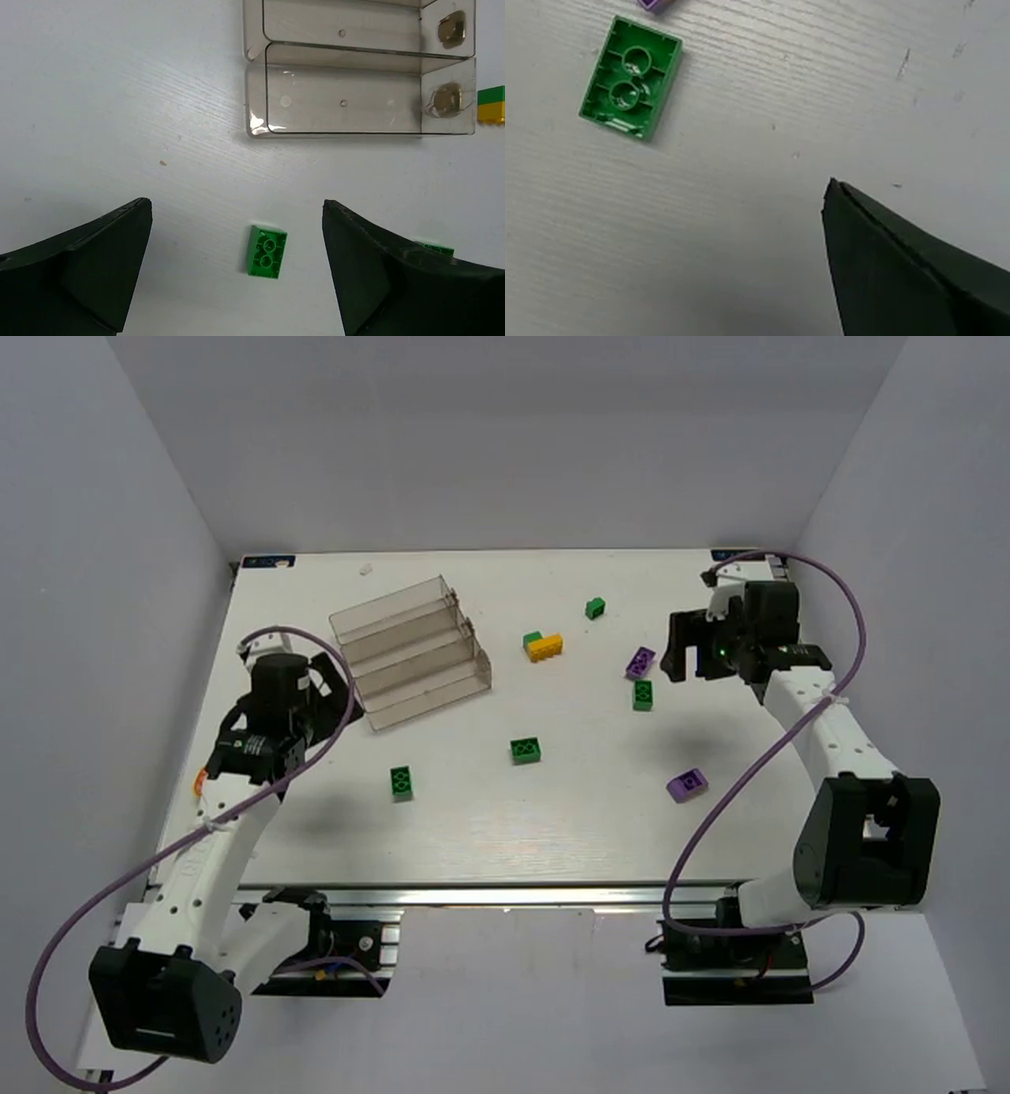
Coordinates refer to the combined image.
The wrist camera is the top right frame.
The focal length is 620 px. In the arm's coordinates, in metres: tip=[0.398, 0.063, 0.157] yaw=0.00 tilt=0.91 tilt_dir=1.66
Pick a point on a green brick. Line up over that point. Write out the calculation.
Green brick: pixel (633, 78)
Going straight down, the gripper lands at: (705, 168)
Gap right in the image ≈ -0.030 m
Gap up in the image ≈ 0.041 m
Image right, in the arm's axes = (cos(yaw), sin(yaw)) = (cos(0.00), sin(0.00)) = (1.000, 0.000)
Image up, in the arm's axes = (-sin(yaw), cos(yaw)) = (0.000, 1.000)
Move = gap right × image right + gap up × image up = -0.030 × (1.000, 0.000) + 0.041 × (0.000, 1.000) = (-0.030, 0.041) m
Target = tip + move = (0.398, 0.063) + (-0.030, 0.041) = (0.368, 0.104) m
Length of the move = √((-0.030)² + 0.041²) = 0.051 m
Already lined up (within 0.02 m)? 0.051 ≥ 0.02, so no
